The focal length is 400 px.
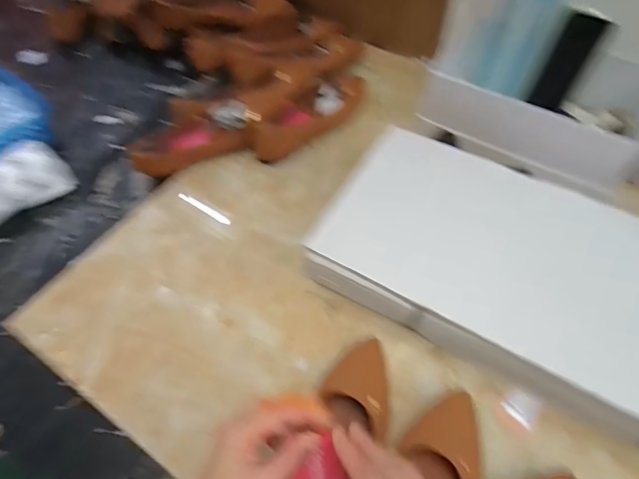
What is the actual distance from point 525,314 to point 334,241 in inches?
10.55

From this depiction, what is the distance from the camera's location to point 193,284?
526 mm

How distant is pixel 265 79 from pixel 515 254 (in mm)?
516

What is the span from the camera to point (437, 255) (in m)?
0.566

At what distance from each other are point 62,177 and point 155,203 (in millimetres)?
168

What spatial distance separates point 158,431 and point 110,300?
17.8cm

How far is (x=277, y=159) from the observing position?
65.1cm

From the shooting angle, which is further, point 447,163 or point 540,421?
point 447,163

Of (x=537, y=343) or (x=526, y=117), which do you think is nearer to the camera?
(x=537, y=343)

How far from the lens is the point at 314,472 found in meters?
0.364

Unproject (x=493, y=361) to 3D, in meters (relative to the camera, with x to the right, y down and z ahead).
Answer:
(0.199, 0.139, 0.452)

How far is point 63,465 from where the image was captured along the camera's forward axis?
42.9 cm

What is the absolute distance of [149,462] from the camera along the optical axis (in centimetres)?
42.1

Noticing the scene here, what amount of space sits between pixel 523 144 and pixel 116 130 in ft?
2.330

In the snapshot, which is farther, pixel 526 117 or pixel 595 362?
pixel 526 117

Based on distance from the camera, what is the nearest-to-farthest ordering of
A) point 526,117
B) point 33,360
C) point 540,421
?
1. point 540,421
2. point 33,360
3. point 526,117

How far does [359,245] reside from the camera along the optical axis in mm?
576

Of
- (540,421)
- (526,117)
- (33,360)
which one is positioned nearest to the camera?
(540,421)

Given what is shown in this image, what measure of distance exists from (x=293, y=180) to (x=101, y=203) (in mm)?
299

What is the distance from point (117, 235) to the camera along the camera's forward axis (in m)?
0.564

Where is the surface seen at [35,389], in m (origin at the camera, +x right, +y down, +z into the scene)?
(-0.336, 0.178, 0.469)

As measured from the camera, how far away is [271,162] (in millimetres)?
650

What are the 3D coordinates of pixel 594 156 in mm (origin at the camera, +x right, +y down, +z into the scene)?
(388, -117, 559)
